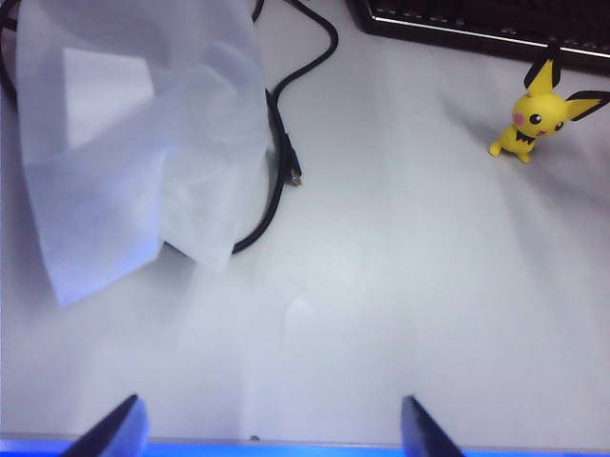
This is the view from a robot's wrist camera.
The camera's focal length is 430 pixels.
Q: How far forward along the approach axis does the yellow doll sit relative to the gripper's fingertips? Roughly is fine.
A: 21 centimetres
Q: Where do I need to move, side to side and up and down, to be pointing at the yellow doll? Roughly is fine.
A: right: 15 centimetres, up: 1 centimetre
